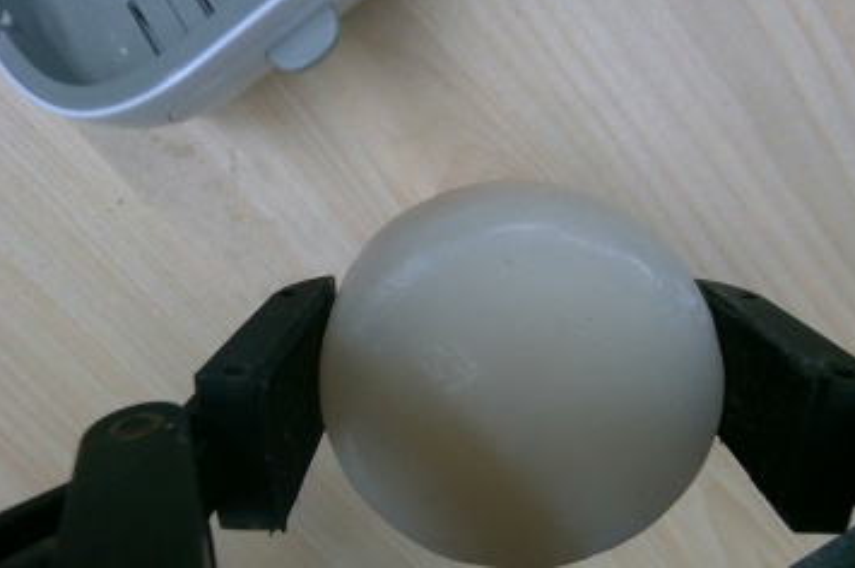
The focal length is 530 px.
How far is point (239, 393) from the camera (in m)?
0.066
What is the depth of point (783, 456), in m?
0.072
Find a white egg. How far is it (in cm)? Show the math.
Location: (521, 362)
Endpoints: (321, 375), (721, 375)
Span in pixels = 721 - 321 = 400 px
Real span ~ 6.3 cm
Distance from the camera = focal length * real span / span in pixels = 530 * 6.3 / 400 = 8.3 cm
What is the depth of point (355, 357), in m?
0.079
